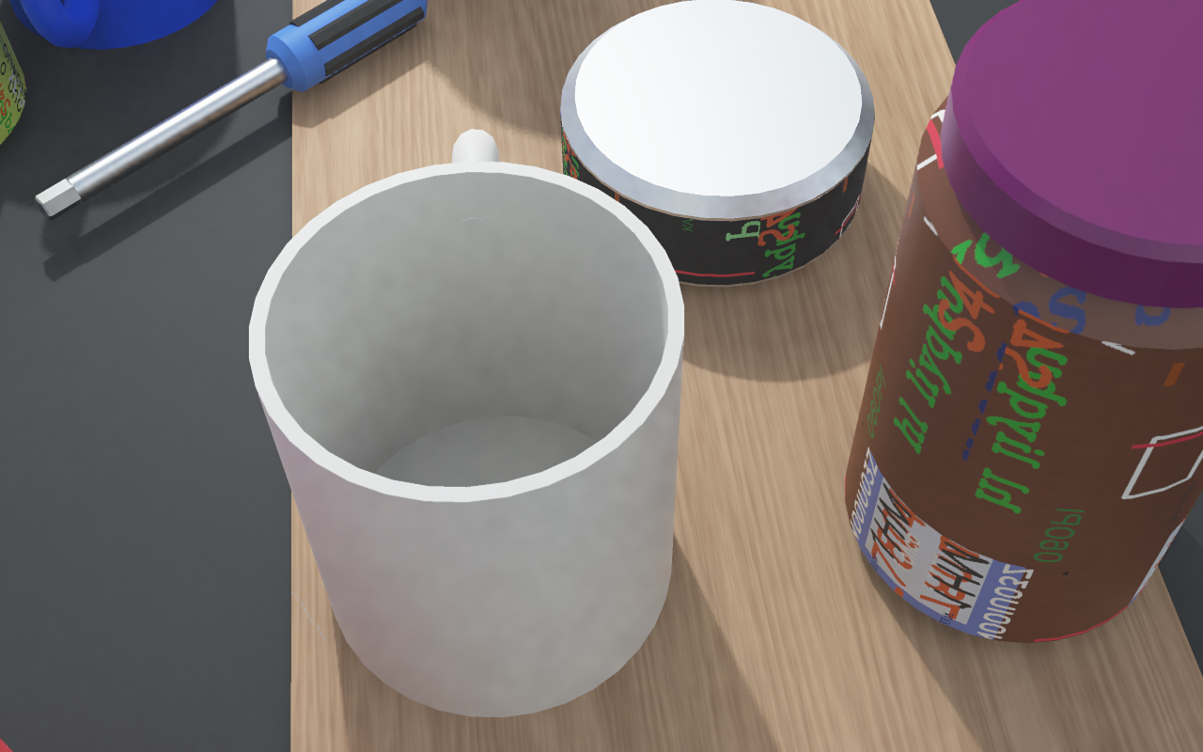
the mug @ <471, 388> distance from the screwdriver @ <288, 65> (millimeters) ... 135
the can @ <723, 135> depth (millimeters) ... 380
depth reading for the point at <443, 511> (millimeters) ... 251
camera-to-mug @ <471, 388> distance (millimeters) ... 354
